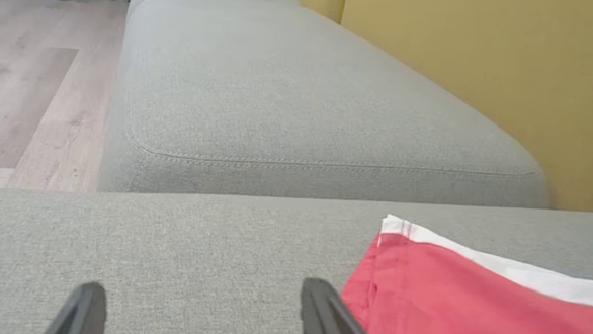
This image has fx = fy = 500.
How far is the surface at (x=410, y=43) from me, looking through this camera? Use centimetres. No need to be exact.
Roughly 118 cm.

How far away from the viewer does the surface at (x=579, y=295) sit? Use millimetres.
Roughly 288 mm.

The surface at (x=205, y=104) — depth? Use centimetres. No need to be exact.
Roughly 62 cm.

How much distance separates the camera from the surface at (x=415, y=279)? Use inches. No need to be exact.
Roughly 11 in.

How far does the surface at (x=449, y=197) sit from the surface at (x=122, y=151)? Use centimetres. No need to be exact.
Roughly 39 cm.

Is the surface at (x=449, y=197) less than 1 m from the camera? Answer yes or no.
Yes.

